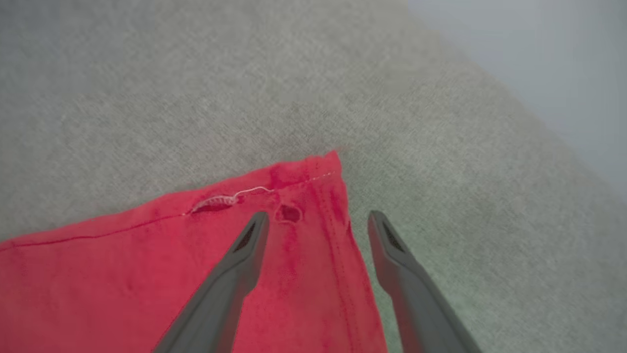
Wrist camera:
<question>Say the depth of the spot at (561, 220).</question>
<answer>18 cm</answer>
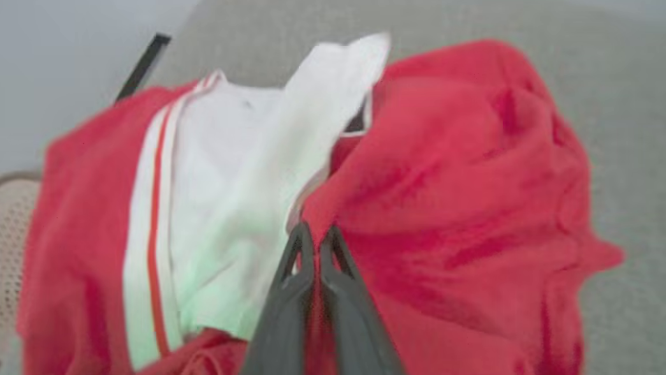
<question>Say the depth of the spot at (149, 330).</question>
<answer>14 cm</answer>
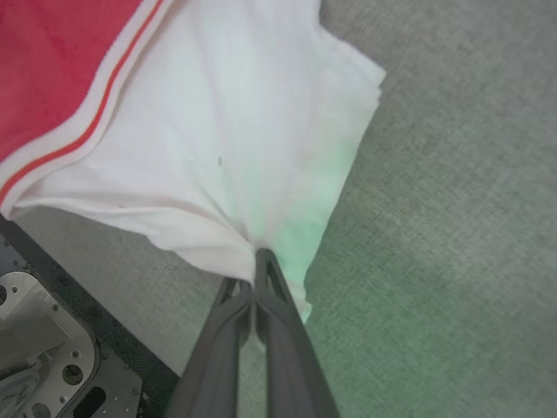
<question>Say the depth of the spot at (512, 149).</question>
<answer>10 cm</answer>
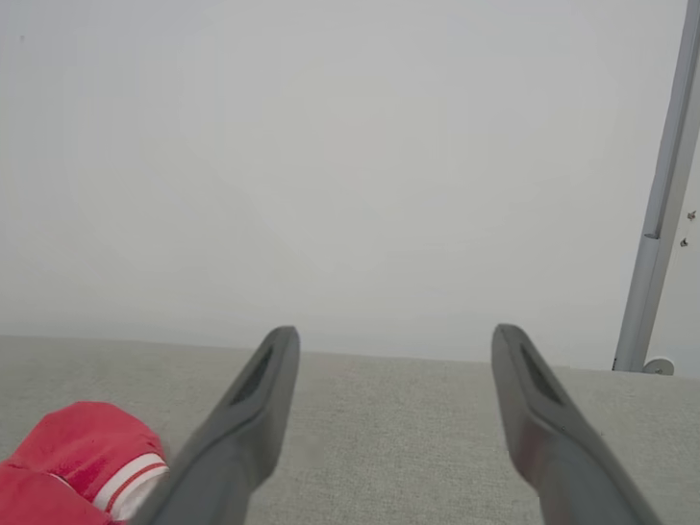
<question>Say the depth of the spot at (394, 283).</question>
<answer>64 cm</answer>
